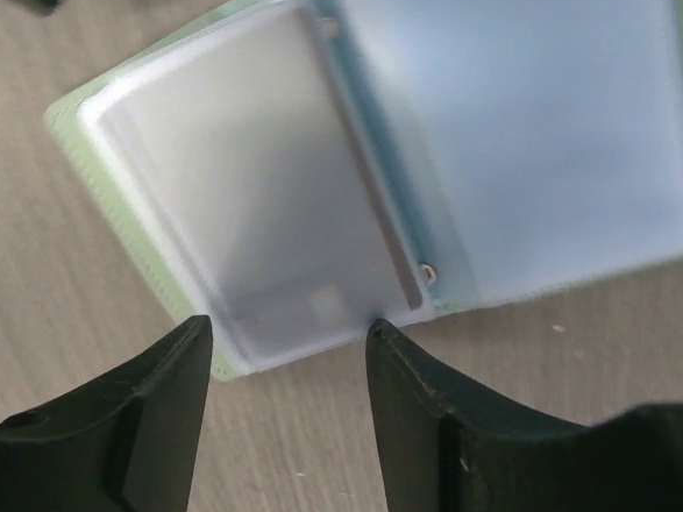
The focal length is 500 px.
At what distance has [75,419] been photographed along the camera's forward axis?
0.070 meters

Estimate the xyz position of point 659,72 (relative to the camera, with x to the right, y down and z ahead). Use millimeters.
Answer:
(71, -41, 120)

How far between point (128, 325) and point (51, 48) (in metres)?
0.092

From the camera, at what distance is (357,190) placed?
5.19 inches

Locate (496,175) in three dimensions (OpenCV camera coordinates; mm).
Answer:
(39, -21, 133)

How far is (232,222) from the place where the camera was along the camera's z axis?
13.5 cm

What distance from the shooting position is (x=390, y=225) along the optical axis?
137 millimetres

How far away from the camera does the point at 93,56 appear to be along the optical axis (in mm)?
135

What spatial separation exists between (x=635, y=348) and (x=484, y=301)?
48 millimetres

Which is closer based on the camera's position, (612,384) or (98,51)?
(98,51)

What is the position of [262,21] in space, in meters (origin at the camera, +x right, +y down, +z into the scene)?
(-0.018, -0.053, 0.114)

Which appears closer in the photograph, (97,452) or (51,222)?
(97,452)

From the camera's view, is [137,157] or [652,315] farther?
[652,315]

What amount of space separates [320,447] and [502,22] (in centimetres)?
15.1

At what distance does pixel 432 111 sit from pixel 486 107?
0.013 m

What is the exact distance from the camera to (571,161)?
5.15 inches

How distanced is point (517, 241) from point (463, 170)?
0.026 m

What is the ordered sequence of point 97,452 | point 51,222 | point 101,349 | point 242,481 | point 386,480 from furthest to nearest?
point 242,481
point 101,349
point 51,222
point 386,480
point 97,452

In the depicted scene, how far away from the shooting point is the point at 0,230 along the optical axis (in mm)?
162

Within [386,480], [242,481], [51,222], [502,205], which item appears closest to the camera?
[386,480]

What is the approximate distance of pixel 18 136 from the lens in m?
0.147

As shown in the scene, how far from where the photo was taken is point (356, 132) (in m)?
0.127

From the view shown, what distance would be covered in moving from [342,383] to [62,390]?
0.114 m
